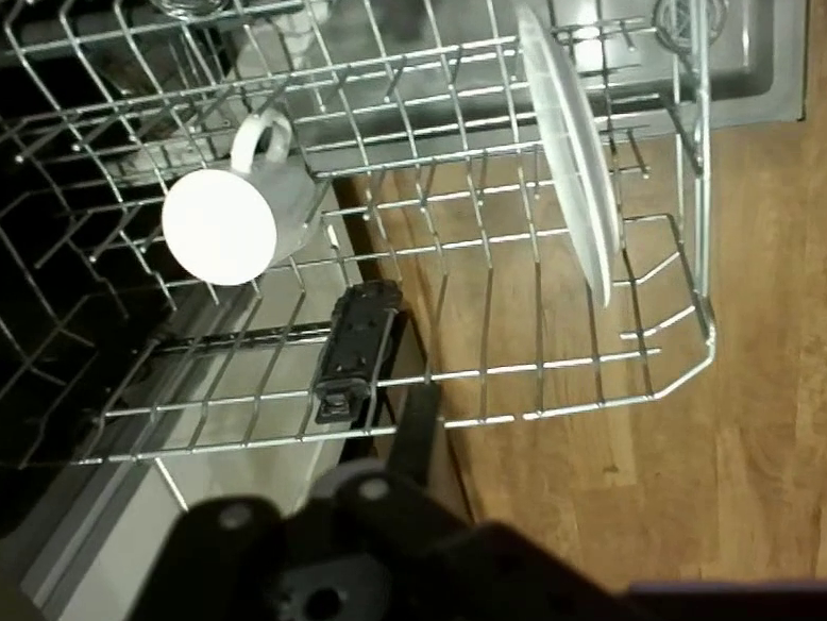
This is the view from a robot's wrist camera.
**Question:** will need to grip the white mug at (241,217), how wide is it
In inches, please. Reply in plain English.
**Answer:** The estimated width of the white mug at (241,217) is 2.9 in.

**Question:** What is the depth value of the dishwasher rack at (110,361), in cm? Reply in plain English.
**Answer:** From the viewpoint of this photo, the dishwasher rack at (110,361) is 65.7 cm away.

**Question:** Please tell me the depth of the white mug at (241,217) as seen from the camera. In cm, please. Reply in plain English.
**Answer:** The camera is separated from the white mug at (241,217) by 53.9 cm.

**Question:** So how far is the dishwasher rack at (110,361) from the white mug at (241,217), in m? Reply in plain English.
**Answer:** distance from the dishwasher rack at (110,361) to the white mug at (241,217) is roughly 0.218 m

